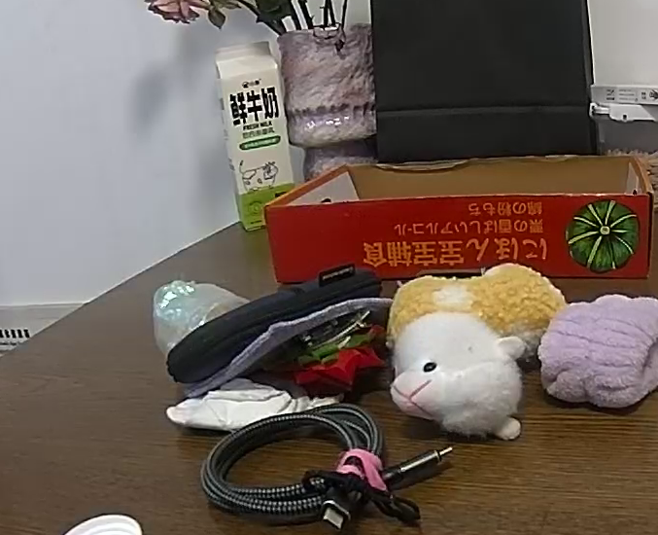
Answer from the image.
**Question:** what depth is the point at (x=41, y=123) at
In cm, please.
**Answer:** 125.5 cm

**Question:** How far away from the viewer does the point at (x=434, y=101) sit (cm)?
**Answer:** 84.7 cm

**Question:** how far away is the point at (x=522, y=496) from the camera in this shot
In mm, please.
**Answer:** 298 mm

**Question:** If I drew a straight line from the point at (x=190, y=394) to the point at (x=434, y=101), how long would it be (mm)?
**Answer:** 547 mm

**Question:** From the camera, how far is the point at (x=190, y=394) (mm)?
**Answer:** 419 mm

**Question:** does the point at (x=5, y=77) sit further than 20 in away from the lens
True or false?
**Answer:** true

